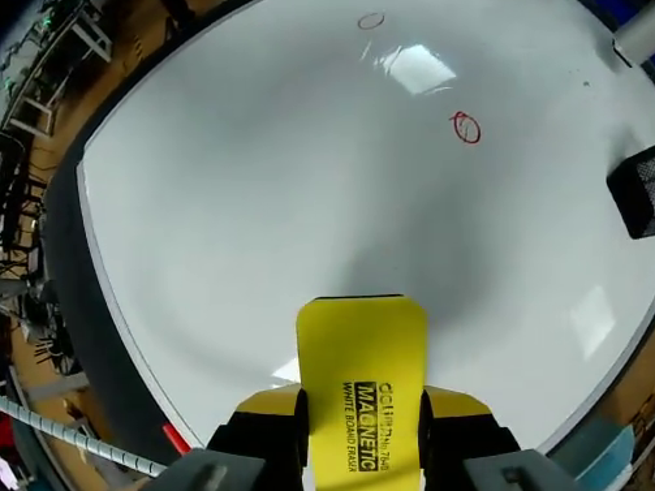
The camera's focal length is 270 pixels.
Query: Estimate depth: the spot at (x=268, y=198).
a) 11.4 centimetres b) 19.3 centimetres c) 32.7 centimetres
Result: b) 19.3 centimetres
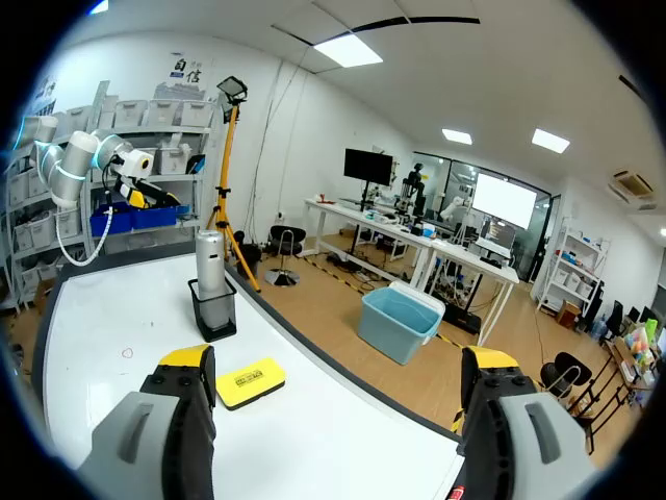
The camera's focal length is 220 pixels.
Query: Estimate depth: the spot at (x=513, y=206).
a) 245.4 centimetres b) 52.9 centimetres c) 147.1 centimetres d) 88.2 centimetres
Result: c) 147.1 centimetres
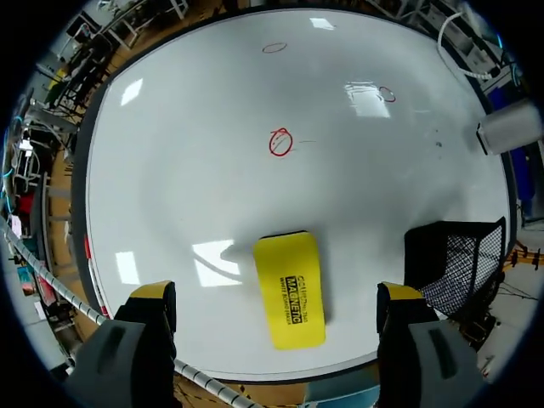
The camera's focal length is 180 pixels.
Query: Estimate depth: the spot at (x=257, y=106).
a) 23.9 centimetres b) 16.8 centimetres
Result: b) 16.8 centimetres
